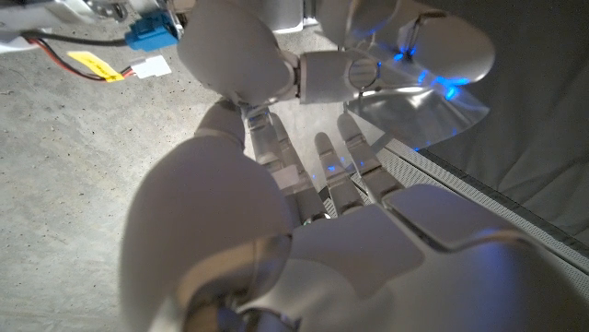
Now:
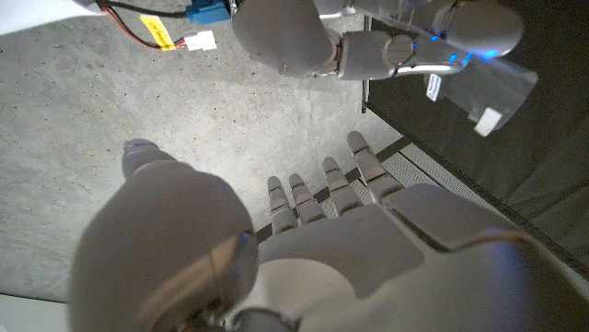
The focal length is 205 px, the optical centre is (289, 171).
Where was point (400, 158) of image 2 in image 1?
[389, 153]
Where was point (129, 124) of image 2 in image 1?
[101, 163]
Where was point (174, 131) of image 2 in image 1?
[153, 162]
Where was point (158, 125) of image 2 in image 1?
[135, 160]
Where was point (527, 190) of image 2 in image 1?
[516, 175]
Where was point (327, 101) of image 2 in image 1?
[308, 109]
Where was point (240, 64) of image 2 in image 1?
hidden
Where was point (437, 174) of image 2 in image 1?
[424, 165]
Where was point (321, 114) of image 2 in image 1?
[304, 122]
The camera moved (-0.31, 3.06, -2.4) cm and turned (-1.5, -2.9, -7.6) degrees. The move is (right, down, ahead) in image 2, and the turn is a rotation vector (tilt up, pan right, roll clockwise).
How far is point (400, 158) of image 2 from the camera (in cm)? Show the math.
In image 1: (389, 153)
Lens distortion: small
With the camera's turn undone = (389, 153) rotated by (1.5, 2.9, 7.6) degrees = (404, 162)
Shift in x = 404 - 400 = 4 px, too small to triangulate
Depth ≈ 151.5 cm
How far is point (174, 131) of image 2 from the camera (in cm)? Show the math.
In image 1: (153, 162)
Lens distortion: small
With the camera's turn undone = (153, 162) rotated by (1.5, 2.9, 7.6) degrees = (170, 140)
Shift in y = 140 - 131 = 9 px, too small to triangulate
Depth ≈ 77.1 cm
